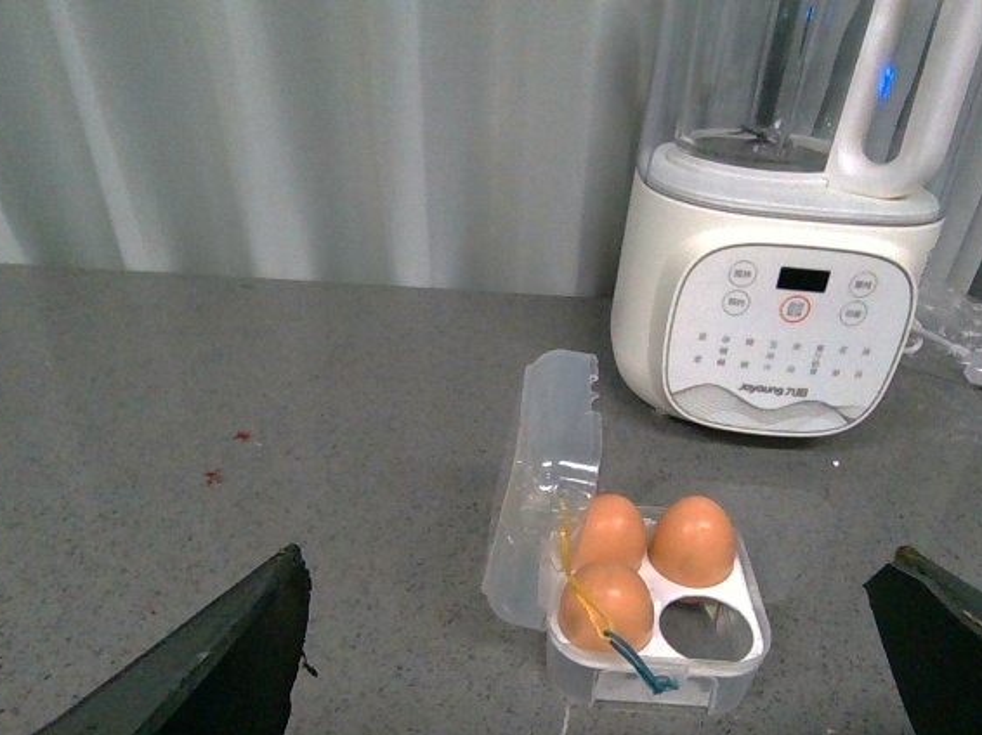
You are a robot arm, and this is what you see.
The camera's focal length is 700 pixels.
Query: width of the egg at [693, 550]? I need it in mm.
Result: Just about 40 mm.
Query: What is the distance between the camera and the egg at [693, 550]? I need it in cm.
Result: The depth is 33 cm.
